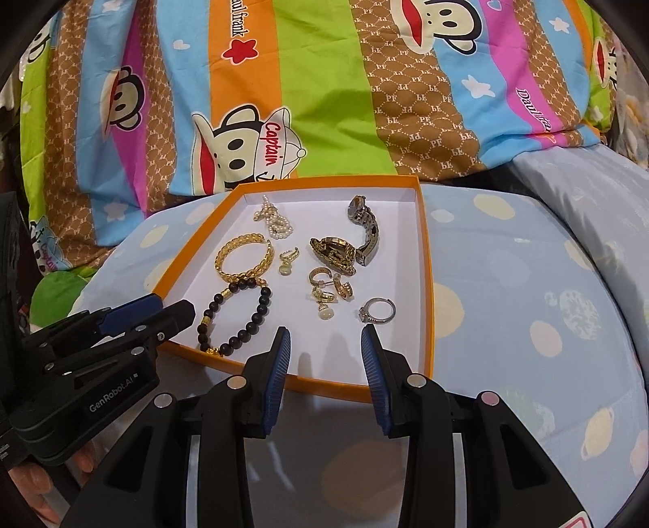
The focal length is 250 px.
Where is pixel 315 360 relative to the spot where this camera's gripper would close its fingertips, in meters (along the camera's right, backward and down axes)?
(-0.008, -0.016, 0.016)

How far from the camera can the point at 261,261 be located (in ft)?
0.699

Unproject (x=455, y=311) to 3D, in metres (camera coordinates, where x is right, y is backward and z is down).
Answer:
(0.086, -0.152, 0.025)

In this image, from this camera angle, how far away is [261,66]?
1.057ft

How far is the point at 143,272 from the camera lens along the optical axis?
0.243 m

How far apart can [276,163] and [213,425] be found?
15.31 inches

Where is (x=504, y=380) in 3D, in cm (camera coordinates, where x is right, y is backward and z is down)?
(10.5, -11.0, 6.3)

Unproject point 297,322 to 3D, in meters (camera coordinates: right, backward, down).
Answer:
(-0.020, -0.167, 0.033)

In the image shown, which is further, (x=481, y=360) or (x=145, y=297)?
(x=145, y=297)

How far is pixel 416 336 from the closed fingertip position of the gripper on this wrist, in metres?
0.056

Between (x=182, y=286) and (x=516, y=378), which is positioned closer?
(x=516, y=378)

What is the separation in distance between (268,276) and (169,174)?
0.390 m

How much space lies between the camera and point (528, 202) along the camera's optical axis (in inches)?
9.08

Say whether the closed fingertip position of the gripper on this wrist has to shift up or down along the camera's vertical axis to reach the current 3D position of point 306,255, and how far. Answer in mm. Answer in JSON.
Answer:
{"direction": "up", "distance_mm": 52}

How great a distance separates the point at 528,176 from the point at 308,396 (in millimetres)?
365

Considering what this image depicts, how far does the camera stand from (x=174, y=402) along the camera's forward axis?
0.062 meters

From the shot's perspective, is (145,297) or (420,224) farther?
(420,224)

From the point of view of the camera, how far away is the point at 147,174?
0.424 meters

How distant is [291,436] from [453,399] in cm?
8.7

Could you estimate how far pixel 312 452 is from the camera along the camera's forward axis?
105 millimetres

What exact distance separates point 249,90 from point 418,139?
0.294 metres

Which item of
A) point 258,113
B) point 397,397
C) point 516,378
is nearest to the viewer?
point 397,397

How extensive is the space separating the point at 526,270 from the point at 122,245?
0.534 m

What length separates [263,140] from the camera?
0.371 metres

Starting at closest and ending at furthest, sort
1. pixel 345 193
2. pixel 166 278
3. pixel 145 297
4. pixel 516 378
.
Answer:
pixel 516 378, pixel 145 297, pixel 166 278, pixel 345 193

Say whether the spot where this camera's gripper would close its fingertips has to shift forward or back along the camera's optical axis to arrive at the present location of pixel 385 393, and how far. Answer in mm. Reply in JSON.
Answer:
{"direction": "back", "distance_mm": 55}

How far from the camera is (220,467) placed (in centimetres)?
4.3
